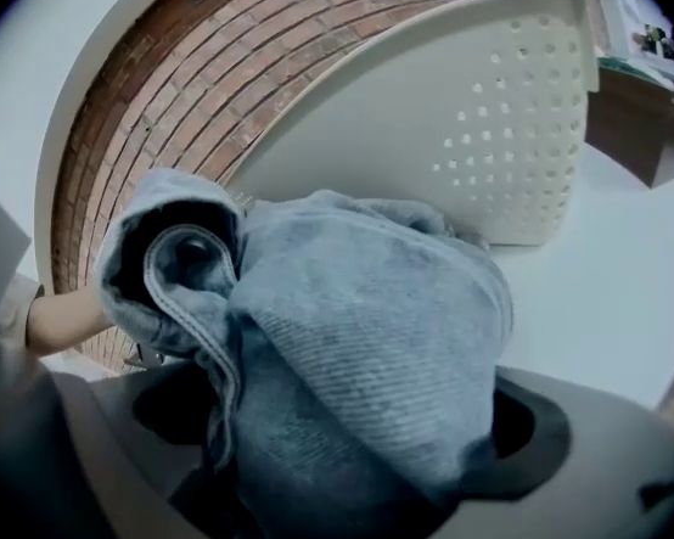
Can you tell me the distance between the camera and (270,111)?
1.161 feet

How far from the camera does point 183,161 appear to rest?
0.359 meters

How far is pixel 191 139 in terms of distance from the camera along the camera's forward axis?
0.336m

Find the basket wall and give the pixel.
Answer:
[505,123]

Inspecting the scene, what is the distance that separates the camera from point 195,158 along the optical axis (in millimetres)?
367
